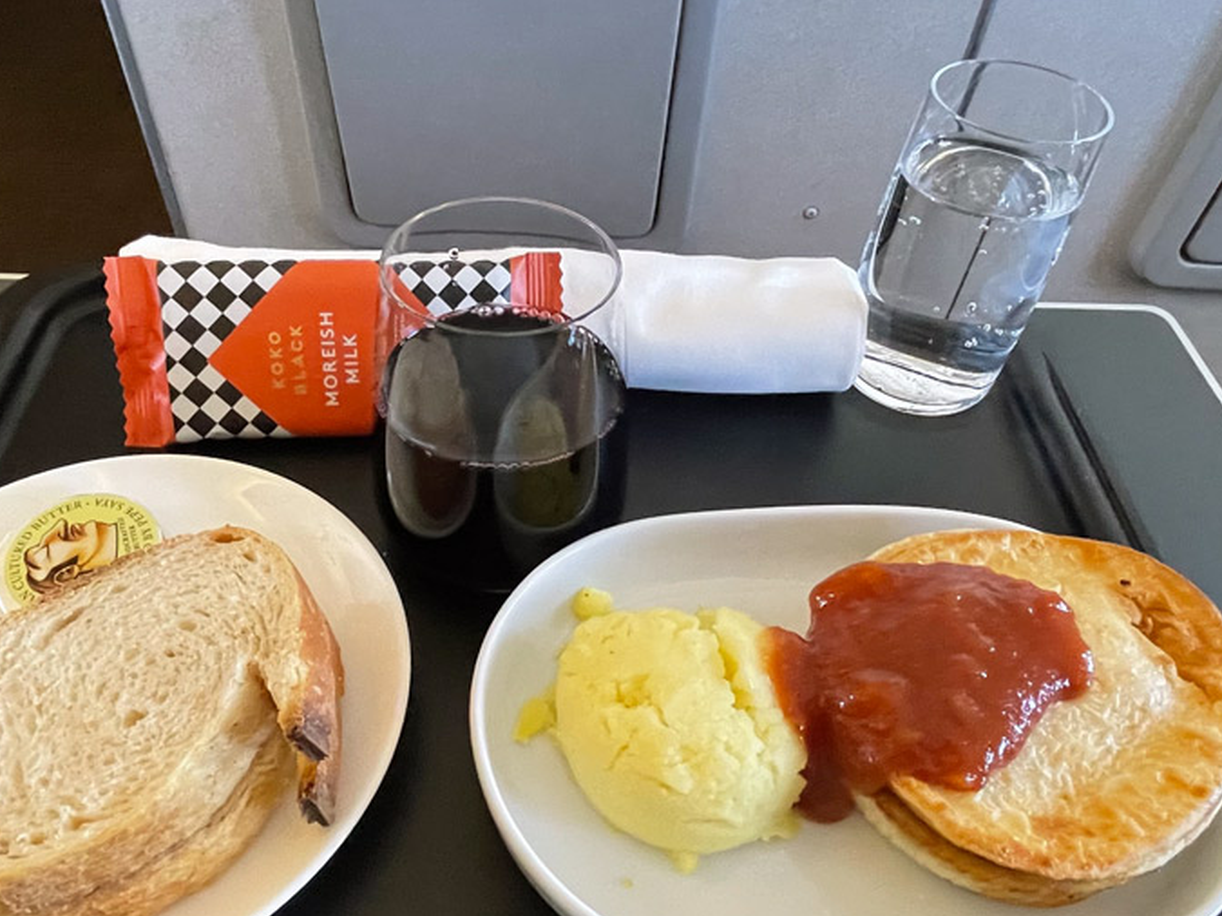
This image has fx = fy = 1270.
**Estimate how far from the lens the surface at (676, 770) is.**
0.299 m

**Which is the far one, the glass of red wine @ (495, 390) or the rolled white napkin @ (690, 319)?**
the rolled white napkin

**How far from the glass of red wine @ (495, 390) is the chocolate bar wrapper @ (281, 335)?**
0.092 m

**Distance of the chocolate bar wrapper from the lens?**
0.389 m

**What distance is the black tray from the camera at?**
0.309 m

